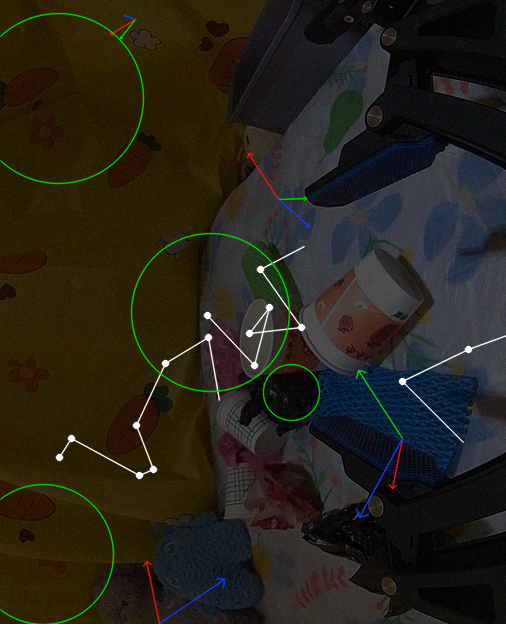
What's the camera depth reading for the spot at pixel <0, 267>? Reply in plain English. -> Roughly 376 millimeters.
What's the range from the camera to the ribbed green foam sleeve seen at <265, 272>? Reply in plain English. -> Approximately 379 millimeters.
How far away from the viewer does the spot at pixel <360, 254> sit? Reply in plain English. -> Looks like 275 millimeters.
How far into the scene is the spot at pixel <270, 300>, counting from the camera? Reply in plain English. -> It's roughly 370 millimeters from the lens.
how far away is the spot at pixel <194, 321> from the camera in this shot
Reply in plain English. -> I'd say 601 millimeters.
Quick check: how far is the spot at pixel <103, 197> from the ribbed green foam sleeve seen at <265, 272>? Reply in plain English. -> About 435 millimeters.
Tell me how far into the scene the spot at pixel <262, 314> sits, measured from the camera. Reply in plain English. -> Approximately 295 millimeters.
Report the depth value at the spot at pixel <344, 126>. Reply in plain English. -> I'd estimate 289 millimeters.
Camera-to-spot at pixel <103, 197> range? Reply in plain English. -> The spot at pixel <103, 197> sits about 580 millimeters away.
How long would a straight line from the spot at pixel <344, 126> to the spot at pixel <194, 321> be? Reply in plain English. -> The distance is about 441 millimeters.
